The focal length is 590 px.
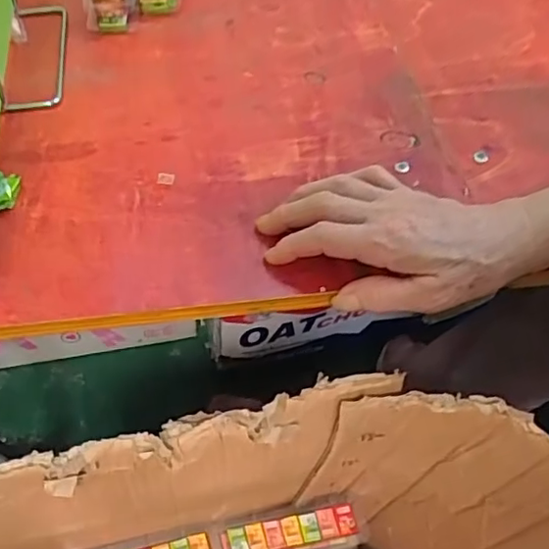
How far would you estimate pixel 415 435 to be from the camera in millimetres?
422

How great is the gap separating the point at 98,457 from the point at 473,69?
0.43 meters

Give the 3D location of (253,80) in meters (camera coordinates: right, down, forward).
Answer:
(-0.020, -0.160, 0.512)

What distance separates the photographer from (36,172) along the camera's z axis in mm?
429

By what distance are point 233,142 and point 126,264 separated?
0.449 ft

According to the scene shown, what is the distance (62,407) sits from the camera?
1.00 metres

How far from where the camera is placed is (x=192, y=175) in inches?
17.24

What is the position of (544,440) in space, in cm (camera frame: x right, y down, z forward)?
(15.7, 9.9, 37.4)

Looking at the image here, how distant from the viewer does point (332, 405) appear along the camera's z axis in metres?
0.39

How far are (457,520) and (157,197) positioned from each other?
0.33m

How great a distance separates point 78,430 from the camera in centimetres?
102.7

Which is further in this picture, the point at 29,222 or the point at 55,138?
the point at 55,138

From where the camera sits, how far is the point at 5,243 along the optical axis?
0.39 m

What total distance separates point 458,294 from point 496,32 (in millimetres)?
316

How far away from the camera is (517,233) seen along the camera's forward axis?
36.3 cm

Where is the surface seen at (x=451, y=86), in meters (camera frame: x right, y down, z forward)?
(0.137, -0.148, 0.517)

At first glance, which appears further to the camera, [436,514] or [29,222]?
[436,514]

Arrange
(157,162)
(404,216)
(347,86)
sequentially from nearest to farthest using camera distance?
1. (404,216)
2. (157,162)
3. (347,86)

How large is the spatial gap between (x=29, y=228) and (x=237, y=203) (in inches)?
5.76

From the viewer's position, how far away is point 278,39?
0.55 metres

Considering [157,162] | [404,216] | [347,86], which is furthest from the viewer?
[347,86]

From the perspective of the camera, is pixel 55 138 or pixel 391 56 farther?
pixel 391 56

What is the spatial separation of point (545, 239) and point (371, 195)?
0.10 metres
